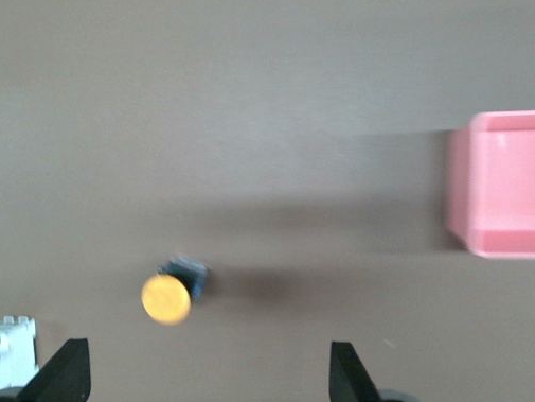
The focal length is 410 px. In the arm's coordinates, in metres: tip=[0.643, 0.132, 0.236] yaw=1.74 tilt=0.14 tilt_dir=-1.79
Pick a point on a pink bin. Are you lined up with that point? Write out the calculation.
Pink bin: at (512, 191)
Where the gripper would land: (260, 249)
Gap right in the image ≈ 0.227 m
Gap up in the image ≈ 0.054 m
Image right, in the arm's axes = (cos(yaw), sin(yaw)) = (cos(1.74), sin(1.74)) = (-0.168, 0.986)
Image up, in the arm's axes = (-sin(yaw), cos(yaw)) = (-0.986, -0.168)
Move = gap right × image right + gap up × image up = 0.227 × (-0.168, 0.986) + 0.054 × (-0.986, -0.168) = (-0.091, 0.215) m
Target = tip + move = (0.643, 0.132) + (-0.091, 0.215) = (0.552, 0.347) m
Length of the move = √((-0.091)² + 0.215²) = 0.233 m
Lined up (within 0.02 m)? 0.233 ≥ 0.02, so no
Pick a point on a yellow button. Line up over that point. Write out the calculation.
Yellow button: at (166, 301)
Where the gripper would land: (260, 249)
Gap right in the image ≈ -0.069 m
Gap up in the image ≈ -0.029 m
Image right, in the arm's axes = (cos(yaw), sin(yaw)) = (cos(1.74), sin(1.74)) = (-0.168, 0.986)
Image up, in the arm's axes = (-sin(yaw), cos(yaw)) = (-0.986, -0.168)
Move = gap right × image right + gap up × image up = -0.069 × (-0.168, 0.986) + (-0.029) × (-0.986, -0.168) = (0.040, -0.063) m
Target = tip + move = (0.643, 0.132) + (0.040, -0.063) = (0.683, 0.069) m
Length of the move = √(0.040² + (-0.063)²) = 0.075 m
Lined up before the move (within 0.02 m)? 0.075 ≥ 0.02, so no
